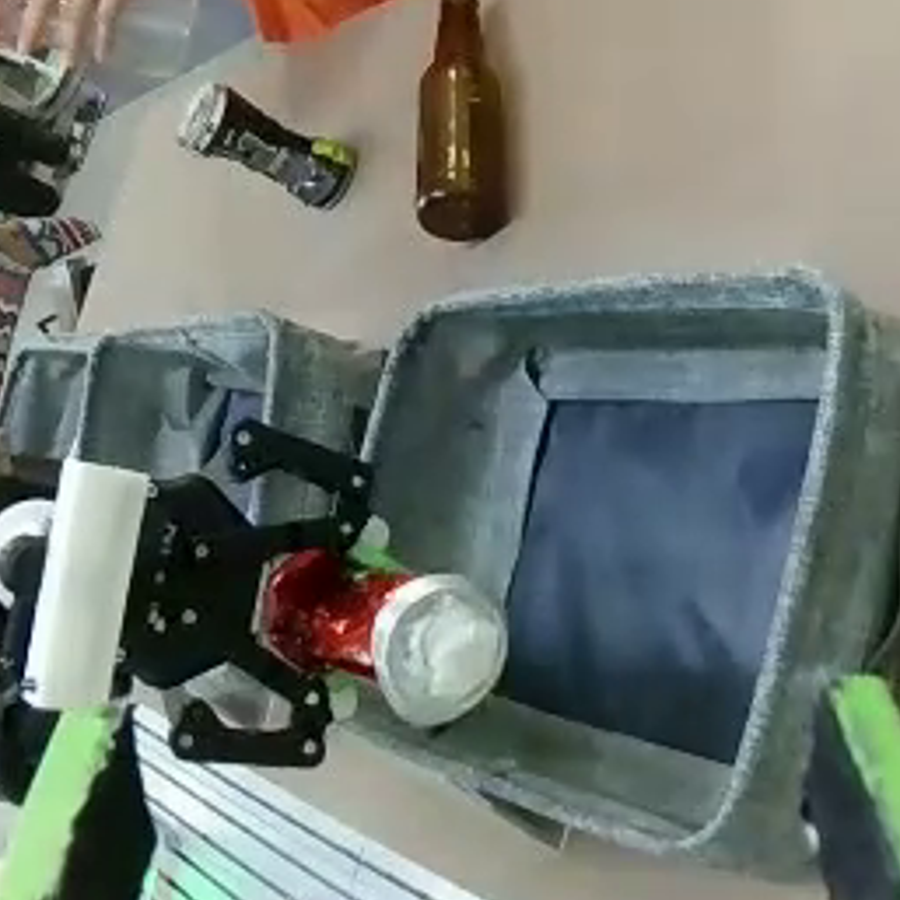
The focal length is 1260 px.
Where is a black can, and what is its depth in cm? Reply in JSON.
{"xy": [260, 145], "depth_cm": 90.8}
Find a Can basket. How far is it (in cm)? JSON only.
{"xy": [873, 362], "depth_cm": 43.9}
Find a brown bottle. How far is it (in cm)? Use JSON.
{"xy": [460, 110], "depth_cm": 78.2}
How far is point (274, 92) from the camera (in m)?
1.129
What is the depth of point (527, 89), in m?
0.803
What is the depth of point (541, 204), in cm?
75.4
